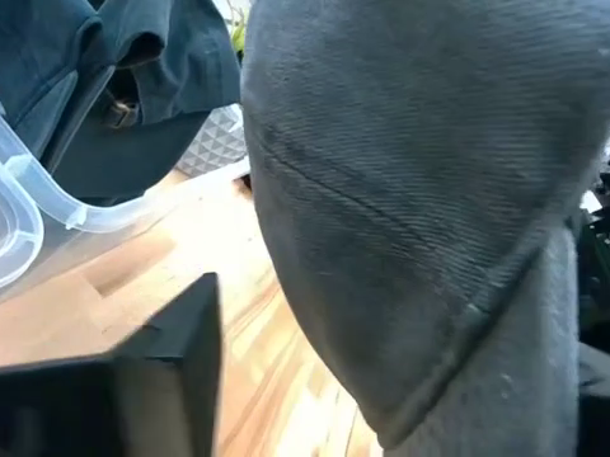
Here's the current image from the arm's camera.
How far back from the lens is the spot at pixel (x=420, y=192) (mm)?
Approx. 79 millimeters
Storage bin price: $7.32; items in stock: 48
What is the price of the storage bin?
$7.32
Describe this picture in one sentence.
A piece of dark grey ribbed fabric, possibly a cap, is held up close to the camera above a wooden surface, with a clear plastic container and dark blue caps at the upper left.
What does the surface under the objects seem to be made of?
It seems to be made of wood.
